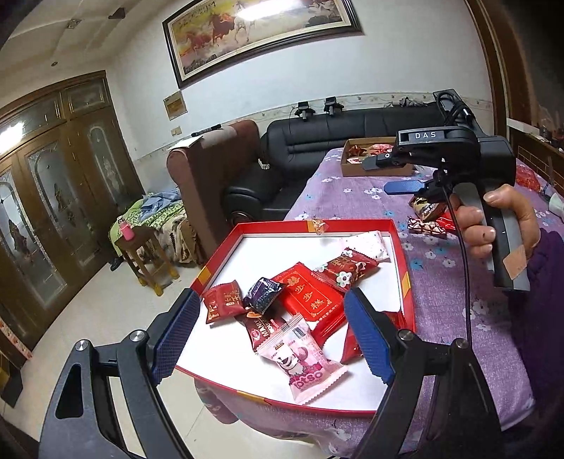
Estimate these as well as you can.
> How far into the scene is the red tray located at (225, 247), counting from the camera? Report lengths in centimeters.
about 32.9 cm
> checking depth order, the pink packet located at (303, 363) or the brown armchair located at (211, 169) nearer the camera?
the pink packet
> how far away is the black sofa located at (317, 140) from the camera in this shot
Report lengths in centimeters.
about 150.1 cm
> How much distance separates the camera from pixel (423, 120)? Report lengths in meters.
about 1.203 m
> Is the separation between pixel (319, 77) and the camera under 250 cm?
yes
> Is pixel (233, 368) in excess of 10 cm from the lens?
yes
